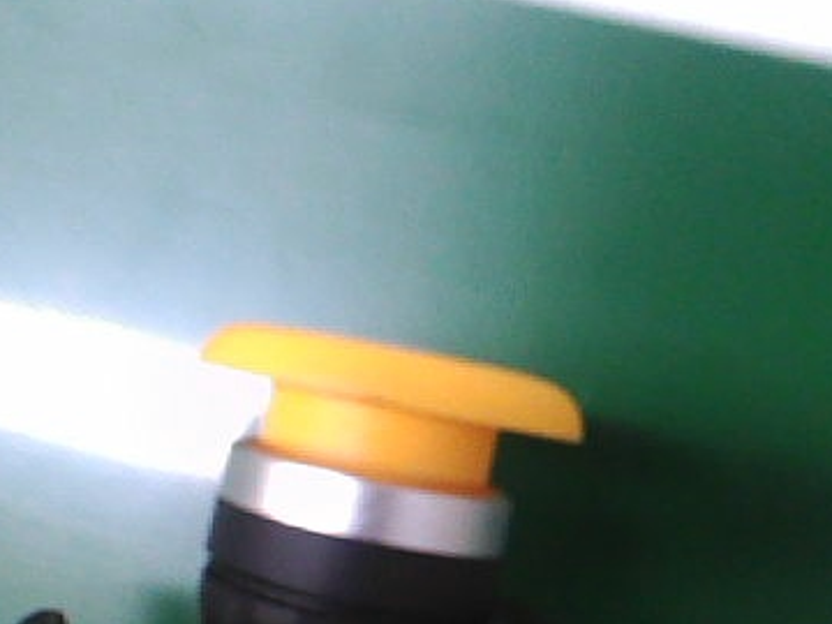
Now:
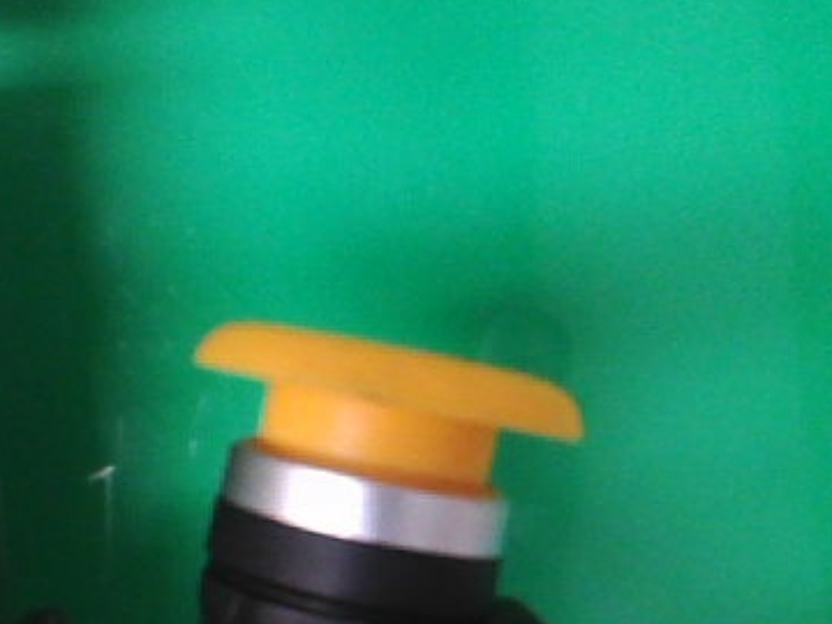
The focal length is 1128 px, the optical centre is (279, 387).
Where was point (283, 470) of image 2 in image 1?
moved
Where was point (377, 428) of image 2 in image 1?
moved
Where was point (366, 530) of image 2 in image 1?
moved
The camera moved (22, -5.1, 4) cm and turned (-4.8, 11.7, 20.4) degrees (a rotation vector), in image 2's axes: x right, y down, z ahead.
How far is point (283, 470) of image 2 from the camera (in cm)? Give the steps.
Same point in image 1: it moved, so can't triangulate
Depth ~ 10.2 cm
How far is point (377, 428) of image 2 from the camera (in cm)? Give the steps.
Same point in image 1: it moved, so can't triangulate
Depth ~ 10.3 cm
